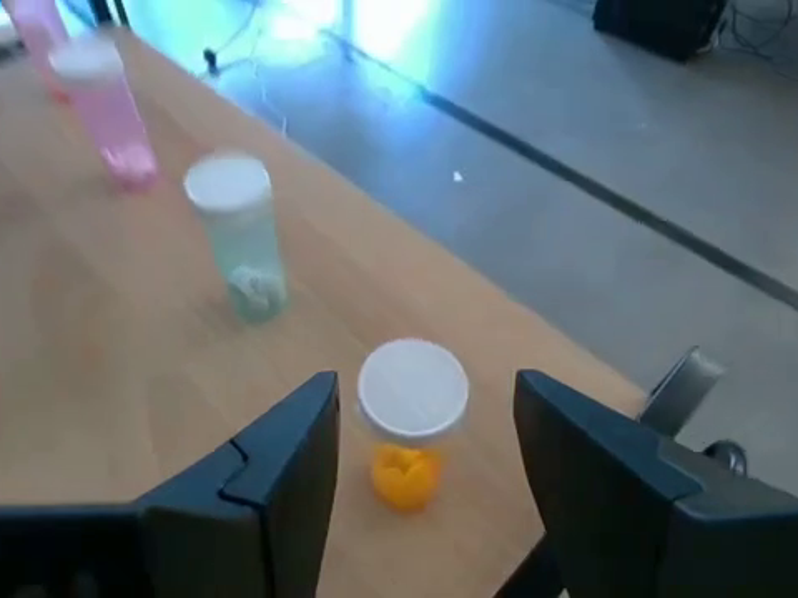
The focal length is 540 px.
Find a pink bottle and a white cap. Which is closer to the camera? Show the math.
Pink bottle: pixel (87, 60), depth ≈ 21.7 cm
White cap: pixel (228, 180), depth ≈ 17.2 cm
Depths: 17.2 < 21.7
Answer: white cap
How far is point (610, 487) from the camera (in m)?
0.071
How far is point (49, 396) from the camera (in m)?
0.193
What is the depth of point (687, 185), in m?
1.773
